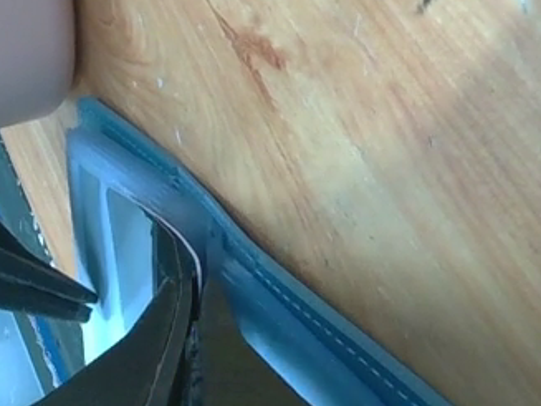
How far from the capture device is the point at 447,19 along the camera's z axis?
96 mm

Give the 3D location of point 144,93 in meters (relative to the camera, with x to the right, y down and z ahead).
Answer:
(-0.033, -0.028, 0.184)

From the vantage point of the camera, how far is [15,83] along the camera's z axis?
0.202 meters

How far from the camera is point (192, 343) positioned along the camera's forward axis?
0.107 m

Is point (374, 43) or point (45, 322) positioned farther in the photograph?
point (45, 322)

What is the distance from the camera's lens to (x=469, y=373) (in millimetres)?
110

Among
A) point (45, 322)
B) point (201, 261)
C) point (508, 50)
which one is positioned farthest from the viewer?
point (45, 322)

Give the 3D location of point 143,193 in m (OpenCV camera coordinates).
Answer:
(-0.032, -0.002, 0.175)

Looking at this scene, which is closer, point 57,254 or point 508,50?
point 508,50

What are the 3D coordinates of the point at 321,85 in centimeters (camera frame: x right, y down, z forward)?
(0.8, -2.0, 12.2)

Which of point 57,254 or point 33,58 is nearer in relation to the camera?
point 33,58

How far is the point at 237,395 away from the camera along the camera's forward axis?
0.084 m

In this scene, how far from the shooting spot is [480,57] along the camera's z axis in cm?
9.3

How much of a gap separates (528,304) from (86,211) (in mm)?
137

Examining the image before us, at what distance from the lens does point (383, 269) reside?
12.1 centimetres

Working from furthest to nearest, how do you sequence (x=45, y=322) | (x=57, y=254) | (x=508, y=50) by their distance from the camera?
(x=45, y=322)
(x=57, y=254)
(x=508, y=50)

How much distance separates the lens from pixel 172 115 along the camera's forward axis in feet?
0.570

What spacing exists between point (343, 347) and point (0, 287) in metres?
0.109

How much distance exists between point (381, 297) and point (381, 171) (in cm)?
2.3

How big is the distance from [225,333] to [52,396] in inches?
1.23

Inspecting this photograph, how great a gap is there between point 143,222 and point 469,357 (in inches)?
3.69

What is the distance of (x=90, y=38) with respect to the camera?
8.21 inches
